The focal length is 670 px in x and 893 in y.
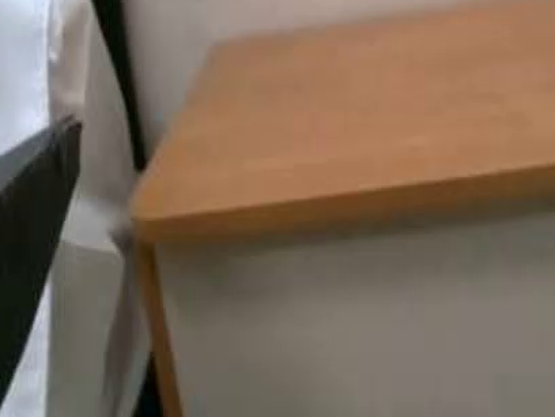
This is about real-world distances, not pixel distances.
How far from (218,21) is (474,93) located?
1.078ft

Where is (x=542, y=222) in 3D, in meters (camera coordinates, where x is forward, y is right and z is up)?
(0.390, 0.158, -0.006)

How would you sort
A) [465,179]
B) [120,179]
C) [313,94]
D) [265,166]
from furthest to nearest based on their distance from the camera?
1. [120,179]
2. [313,94]
3. [265,166]
4. [465,179]

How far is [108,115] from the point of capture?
0.595 meters

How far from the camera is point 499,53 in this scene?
0.511 metres

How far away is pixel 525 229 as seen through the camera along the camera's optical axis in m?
0.392

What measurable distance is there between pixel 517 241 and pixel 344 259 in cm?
10.4

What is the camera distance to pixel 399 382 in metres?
0.436

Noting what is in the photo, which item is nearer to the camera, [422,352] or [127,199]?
[422,352]

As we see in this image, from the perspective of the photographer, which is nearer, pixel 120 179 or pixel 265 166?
pixel 265 166

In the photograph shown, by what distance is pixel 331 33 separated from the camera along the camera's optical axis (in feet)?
2.110

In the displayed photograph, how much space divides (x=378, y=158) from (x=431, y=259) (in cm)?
5.6

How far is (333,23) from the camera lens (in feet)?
2.200

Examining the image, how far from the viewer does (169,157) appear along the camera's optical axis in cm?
47.1

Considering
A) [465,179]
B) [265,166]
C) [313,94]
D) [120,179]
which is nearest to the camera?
[465,179]

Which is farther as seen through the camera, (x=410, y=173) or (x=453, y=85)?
(x=453, y=85)

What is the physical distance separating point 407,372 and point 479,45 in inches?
8.64

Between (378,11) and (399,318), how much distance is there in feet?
1.089

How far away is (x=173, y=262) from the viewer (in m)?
0.422

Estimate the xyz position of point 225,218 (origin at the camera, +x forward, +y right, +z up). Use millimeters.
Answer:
(391, -30, -4)

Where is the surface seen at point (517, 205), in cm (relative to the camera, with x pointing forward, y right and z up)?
(38.8, 14.2, 0.2)

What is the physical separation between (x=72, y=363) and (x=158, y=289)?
0.475 ft

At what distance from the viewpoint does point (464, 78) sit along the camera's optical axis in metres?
0.482
